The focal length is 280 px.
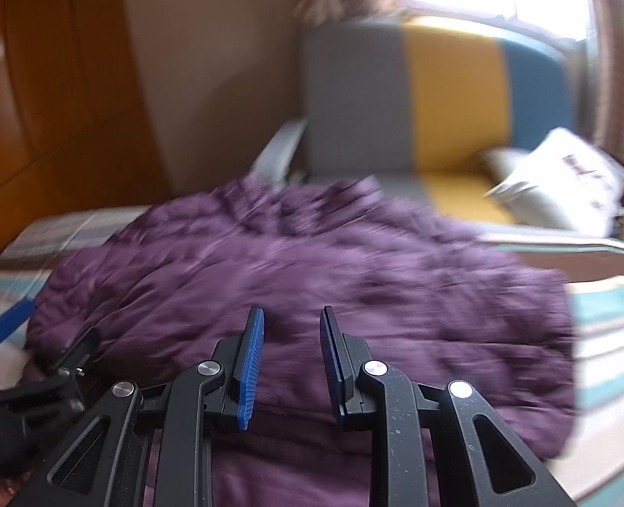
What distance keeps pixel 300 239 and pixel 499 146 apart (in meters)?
0.991

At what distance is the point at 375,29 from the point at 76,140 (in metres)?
1.331

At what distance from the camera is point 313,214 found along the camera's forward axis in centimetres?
30.4

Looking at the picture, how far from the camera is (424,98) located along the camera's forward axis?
32.56 inches

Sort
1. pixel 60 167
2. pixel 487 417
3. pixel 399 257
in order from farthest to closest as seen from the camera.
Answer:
pixel 60 167 > pixel 399 257 > pixel 487 417

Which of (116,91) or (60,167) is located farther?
(116,91)

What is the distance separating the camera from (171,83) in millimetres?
1087

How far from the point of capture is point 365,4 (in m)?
0.775

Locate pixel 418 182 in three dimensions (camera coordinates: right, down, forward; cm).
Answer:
(35.5, -22.8, 86.4)

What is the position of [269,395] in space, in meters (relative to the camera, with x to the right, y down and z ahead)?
(-0.020, 0.071, 0.126)

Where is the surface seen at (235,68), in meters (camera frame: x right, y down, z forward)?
(-0.341, -0.853, 1.068)

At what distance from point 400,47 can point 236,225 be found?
927 mm

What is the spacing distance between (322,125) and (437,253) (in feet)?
2.823

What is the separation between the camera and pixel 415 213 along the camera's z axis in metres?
0.281

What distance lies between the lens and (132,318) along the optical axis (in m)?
0.163

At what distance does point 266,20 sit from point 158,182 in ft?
3.426

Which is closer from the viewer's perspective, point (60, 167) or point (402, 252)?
point (402, 252)

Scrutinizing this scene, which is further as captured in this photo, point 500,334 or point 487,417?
point 500,334

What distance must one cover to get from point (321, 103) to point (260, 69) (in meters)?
0.431

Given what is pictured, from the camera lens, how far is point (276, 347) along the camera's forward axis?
15.4cm

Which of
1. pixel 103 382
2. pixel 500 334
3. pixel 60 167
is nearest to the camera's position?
pixel 103 382

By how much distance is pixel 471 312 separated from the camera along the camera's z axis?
0.174m

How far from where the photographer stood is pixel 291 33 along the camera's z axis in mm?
971
